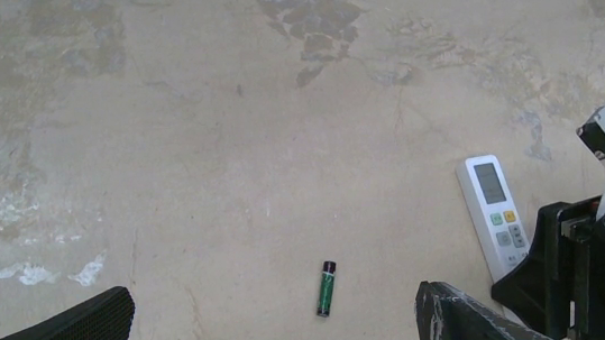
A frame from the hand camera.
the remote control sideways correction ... Right by 0.174 meters
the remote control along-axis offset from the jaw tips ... 0.206 meters
